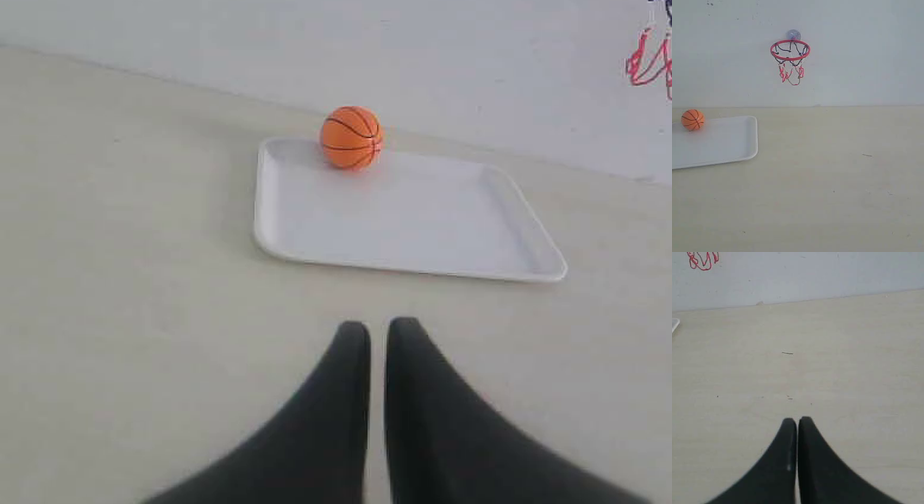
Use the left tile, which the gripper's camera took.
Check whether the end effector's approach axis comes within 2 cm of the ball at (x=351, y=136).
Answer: no
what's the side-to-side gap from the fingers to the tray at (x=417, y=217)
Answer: right by 3.3 cm
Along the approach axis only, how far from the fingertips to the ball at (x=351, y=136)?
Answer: 42.6 cm
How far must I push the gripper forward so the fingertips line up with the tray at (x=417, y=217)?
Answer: 39.2 cm
